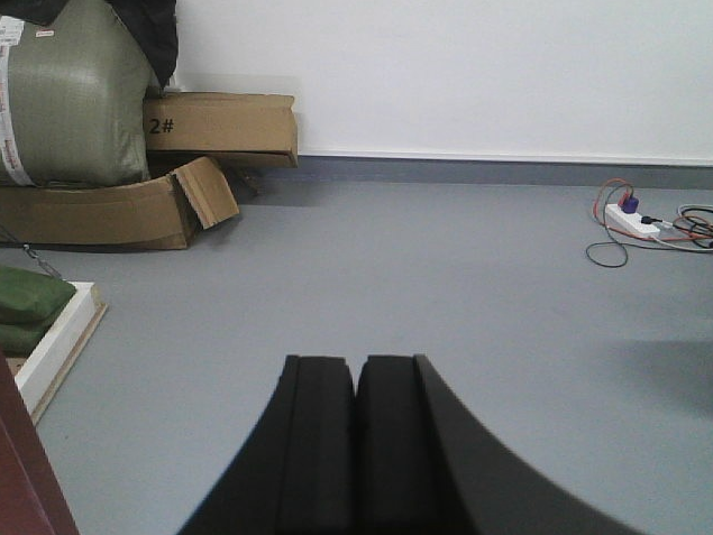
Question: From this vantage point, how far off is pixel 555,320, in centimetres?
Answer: 157.2 cm

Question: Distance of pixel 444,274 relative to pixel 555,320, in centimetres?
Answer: 35.4 cm

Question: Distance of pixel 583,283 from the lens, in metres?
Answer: 1.722 m

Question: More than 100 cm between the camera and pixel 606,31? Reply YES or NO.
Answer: YES

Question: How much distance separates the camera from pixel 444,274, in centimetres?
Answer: 174.4 cm

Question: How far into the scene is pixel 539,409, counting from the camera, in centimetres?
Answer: 130.4 cm

